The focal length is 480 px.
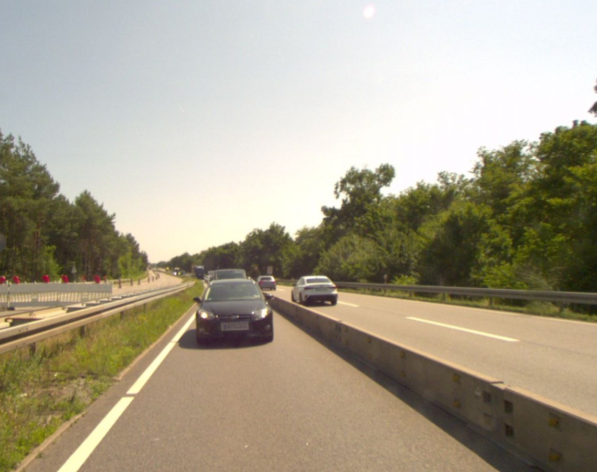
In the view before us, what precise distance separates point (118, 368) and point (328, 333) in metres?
4.93

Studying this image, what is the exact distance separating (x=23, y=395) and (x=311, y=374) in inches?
175

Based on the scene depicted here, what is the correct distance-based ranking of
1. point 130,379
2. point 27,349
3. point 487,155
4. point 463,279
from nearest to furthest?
1. point 27,349
2. point 130,379
3. point 463,279
4. point 487,155

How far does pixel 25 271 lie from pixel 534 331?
5464cm

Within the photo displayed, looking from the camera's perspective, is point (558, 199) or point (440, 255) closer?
point (558, 199)

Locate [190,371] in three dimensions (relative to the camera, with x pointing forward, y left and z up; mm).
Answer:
(8089, 1951, -2410)

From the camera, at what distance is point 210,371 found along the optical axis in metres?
8.09

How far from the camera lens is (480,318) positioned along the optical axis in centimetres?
1695

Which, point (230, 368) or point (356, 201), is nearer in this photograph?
point (230, 368)

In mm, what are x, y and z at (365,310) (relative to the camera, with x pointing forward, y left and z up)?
(21112, -2718, -3285)

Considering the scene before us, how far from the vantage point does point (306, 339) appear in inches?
481

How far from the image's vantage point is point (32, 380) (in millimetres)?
5863

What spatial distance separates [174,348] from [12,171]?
137ft

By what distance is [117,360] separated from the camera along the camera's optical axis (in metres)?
8.01

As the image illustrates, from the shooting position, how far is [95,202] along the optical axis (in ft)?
239

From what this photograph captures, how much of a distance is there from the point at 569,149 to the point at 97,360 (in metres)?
23.8

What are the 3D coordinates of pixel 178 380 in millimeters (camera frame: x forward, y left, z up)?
(7336, 1973, -2345)

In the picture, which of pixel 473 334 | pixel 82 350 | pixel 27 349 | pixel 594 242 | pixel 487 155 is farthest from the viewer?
pixel 487 155

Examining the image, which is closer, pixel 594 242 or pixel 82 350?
pixel 82 350

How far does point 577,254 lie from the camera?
860 inches

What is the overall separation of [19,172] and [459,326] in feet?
148

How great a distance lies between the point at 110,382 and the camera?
6756 millimetres

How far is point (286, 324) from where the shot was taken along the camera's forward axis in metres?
15.9
